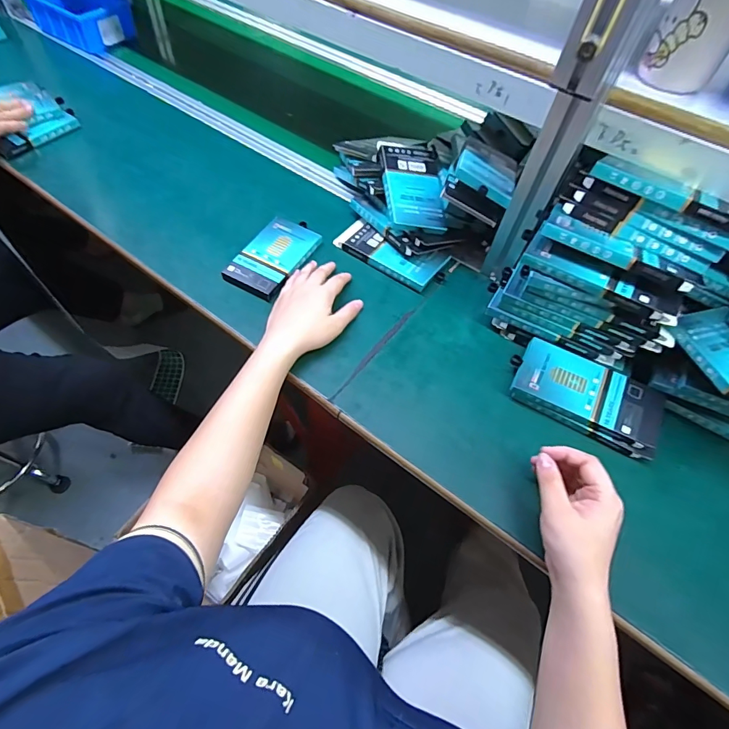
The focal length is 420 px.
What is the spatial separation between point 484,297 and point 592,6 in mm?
299

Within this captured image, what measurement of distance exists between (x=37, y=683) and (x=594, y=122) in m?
0.612

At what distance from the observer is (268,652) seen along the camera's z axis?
26.2 centimetres

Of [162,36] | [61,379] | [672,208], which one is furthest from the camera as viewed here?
[162,36]

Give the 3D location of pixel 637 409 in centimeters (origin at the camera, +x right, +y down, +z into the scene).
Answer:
(29.4, 5.1, 47.3)

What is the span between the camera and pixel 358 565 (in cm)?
62.3

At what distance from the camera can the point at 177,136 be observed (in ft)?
2.336

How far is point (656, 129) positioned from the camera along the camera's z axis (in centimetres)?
43.9

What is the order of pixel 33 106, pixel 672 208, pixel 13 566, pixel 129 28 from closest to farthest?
pixel 672 208
pixel 13 566
pixel 33 106
pixel 129 28

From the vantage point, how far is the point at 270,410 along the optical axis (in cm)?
46.7

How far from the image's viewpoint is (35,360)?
78.6 cm

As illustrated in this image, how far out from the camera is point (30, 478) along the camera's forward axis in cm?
99.1

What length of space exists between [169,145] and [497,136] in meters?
0.529

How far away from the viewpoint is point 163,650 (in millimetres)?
223

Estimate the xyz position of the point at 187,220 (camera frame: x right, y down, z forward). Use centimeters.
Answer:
(-27.3, -21.7, 63.6)

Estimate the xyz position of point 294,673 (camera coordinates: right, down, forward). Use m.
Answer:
(-0.046, 0.199, 0.256)

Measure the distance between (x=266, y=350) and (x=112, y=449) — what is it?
0.900 m

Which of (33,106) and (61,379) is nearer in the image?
(33,106)

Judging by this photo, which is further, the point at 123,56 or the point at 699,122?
the point at 123,56

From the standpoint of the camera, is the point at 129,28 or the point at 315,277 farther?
the point at 129,28

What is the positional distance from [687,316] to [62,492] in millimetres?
1333

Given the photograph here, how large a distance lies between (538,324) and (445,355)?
0.112 metres

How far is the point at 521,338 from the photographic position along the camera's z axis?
542mm
